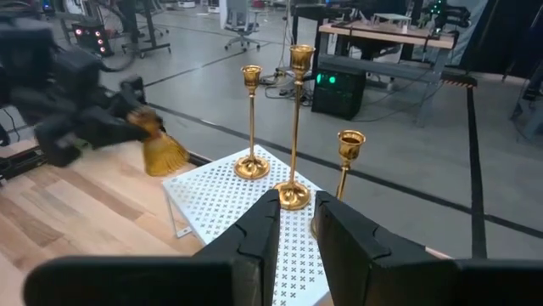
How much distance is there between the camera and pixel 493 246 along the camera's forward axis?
4.992 feet

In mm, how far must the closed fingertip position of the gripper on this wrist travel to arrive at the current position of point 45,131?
358

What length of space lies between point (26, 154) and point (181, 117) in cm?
199.5

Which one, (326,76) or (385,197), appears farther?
(326,76)

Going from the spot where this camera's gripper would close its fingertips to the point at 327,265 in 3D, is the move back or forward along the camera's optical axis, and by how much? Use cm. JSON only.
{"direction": "back", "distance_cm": 2.0}

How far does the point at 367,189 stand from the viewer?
75.69 inches

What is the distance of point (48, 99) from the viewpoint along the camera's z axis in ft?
1.15

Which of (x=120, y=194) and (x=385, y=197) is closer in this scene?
(x=120, y=194)

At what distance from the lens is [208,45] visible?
4989mm

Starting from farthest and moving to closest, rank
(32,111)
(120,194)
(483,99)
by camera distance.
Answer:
(483,99)
(120,194)
(32,111)

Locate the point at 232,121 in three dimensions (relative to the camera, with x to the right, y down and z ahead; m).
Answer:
(-0.382, -0.303, 2.649)

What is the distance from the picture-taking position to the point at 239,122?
2.64m

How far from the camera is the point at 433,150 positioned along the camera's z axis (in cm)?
234.2

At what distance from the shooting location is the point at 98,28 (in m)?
4.03

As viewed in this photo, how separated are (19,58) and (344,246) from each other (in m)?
0.46

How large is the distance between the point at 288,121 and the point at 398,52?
4.637ft

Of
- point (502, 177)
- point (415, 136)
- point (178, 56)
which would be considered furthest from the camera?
point (178, 56)

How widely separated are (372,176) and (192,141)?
4.850 ft

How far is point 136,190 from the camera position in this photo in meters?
0.65

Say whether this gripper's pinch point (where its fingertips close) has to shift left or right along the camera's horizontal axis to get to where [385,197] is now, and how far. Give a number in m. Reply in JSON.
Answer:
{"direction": "right", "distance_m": 0.761}

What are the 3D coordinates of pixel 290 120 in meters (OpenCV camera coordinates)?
(0.189, -0.331, 2.753)

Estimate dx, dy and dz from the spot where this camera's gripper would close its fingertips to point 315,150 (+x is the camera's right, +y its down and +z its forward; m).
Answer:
(0.357, -0.047, 2.212)

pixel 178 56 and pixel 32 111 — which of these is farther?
pixel 178 56

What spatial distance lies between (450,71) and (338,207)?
4.70 meters

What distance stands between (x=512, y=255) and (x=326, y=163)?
1.21 metres

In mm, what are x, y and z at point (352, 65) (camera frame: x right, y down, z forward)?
(803, -877, 2718)

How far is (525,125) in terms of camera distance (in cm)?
275.6
